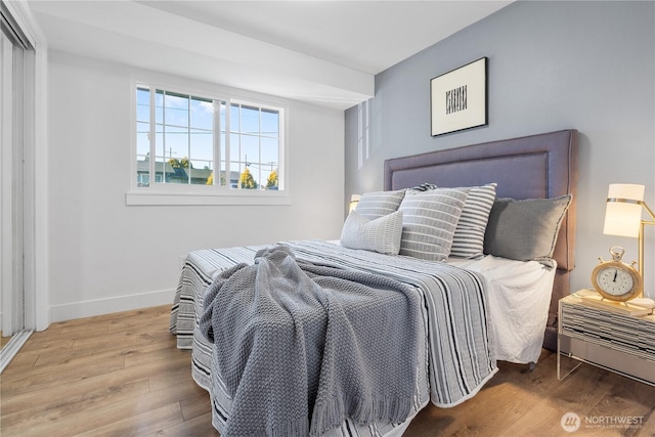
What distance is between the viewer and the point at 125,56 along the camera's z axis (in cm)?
263

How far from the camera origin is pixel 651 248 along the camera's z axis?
1.76 meters

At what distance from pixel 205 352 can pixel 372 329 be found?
0.86 m

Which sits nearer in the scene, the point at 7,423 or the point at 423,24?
the point at 7,423

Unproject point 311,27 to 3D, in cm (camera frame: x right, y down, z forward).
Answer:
(-13, -162, 267)

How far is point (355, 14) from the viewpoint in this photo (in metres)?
2.51

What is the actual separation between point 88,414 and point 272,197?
8.23 ft

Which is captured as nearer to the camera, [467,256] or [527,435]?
[527,435]

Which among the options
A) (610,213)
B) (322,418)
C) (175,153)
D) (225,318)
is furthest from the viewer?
(175,153)

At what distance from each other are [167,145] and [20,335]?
187 centimetres

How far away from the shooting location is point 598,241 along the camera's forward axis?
1.96m

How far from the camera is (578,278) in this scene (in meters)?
2.06

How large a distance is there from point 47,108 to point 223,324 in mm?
2603

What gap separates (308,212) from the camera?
3910mm

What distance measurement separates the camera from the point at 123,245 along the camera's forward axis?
283 centimetres

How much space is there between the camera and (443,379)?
1.25 metres

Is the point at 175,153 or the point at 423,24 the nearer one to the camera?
the point at 423,24

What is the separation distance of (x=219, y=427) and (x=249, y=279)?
1.67ft

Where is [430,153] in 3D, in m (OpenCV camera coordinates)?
(0.95, -0.60, 2.89)

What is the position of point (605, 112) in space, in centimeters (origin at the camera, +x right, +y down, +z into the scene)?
(169, -65, 191)

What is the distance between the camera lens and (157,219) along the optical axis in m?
2.97

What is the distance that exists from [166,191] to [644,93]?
359cm

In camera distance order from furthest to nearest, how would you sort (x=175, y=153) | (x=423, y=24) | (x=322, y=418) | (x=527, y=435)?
(x=175, y=153), (x=423, y=24), (x=527, y=435), (x=322, y=418)
